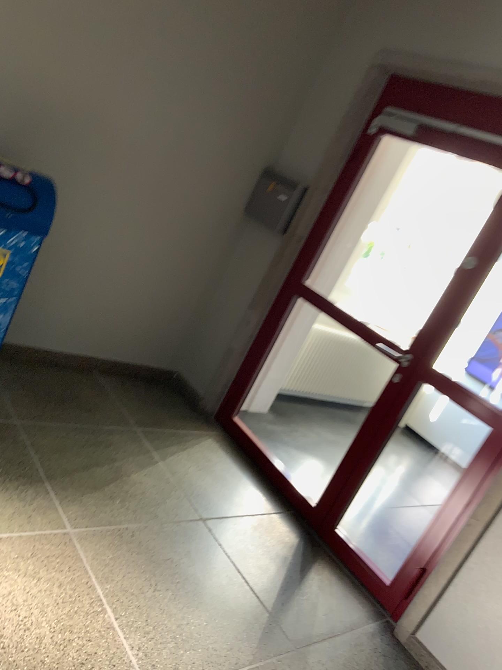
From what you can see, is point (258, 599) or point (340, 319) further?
point (340, 319)

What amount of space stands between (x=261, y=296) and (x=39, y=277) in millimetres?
1321

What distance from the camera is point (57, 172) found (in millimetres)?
2906

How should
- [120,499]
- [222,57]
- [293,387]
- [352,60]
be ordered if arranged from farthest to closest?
[293,387]
[352,60]
[222,57]
[120,499]

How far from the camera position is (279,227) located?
11.6 ft

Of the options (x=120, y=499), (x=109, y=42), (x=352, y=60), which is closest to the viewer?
(x=120, y=499)

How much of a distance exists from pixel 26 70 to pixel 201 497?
2.21m

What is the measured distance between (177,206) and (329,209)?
36.2 inches

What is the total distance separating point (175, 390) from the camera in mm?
3883

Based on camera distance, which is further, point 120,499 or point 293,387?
point 293,387

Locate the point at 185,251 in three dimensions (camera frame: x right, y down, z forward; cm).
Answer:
(-43, -53, 361)

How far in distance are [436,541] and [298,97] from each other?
269 cm

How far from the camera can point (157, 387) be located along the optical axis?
3.78m

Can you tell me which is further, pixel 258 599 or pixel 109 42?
pixel 109 42

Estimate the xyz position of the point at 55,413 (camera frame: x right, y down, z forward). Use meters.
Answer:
(-1.01, 0.41, 2.86)

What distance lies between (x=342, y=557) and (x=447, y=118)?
7.57 feet

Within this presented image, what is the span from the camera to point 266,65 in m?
3.31

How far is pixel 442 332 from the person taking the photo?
2.74 m

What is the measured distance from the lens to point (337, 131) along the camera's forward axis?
3.29 meters

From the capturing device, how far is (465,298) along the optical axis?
2672 millimetres

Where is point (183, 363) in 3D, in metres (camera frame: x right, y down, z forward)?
(-0.49, 0.22, 4.00)

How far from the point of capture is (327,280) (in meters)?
4.10

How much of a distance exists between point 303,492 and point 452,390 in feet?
5.08
